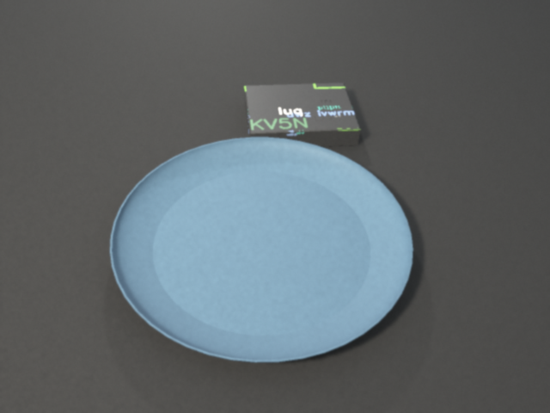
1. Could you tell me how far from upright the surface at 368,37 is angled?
90°
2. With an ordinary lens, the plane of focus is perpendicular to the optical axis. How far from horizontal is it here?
46°
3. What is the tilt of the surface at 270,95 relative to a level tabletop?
0°
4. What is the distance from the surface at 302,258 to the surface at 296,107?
140 mm
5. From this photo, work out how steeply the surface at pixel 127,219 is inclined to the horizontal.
34°
